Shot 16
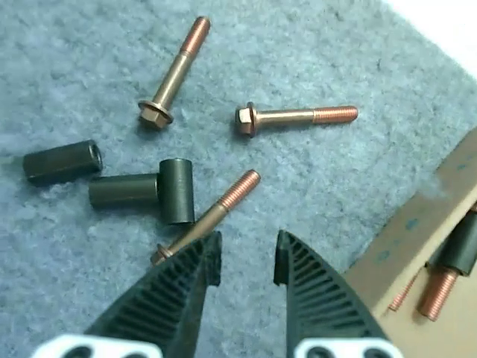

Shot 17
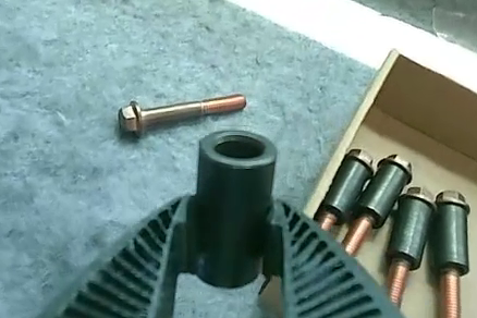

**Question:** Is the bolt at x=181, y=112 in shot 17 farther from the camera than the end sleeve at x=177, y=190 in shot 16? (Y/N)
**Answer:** Y.

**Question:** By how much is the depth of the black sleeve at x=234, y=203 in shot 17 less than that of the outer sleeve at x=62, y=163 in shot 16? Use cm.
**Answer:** 5.7 cm.

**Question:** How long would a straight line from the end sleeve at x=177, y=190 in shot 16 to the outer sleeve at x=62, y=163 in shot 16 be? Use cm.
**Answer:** ~6.0 cm.

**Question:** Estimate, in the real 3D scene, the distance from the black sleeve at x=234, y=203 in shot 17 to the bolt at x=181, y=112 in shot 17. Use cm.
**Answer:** ~17.0 cm.

